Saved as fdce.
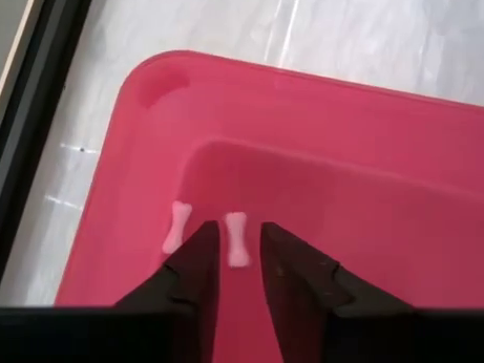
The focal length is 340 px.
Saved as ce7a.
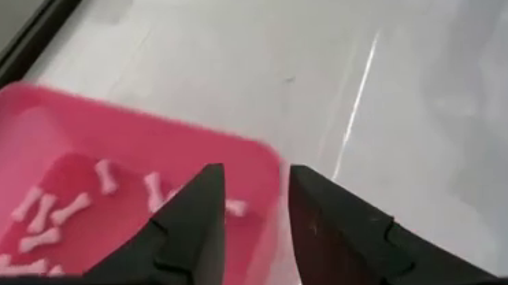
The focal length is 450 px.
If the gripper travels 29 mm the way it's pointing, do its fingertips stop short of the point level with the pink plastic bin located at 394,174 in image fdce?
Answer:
Yes
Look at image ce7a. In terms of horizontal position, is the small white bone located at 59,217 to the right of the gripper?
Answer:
No
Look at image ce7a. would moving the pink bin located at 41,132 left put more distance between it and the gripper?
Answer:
Yes
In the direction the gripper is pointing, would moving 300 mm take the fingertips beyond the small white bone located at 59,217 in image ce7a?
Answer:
Yes
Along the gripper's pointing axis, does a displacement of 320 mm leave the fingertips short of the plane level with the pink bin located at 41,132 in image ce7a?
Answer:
No
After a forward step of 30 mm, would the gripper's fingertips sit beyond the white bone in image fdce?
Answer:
No
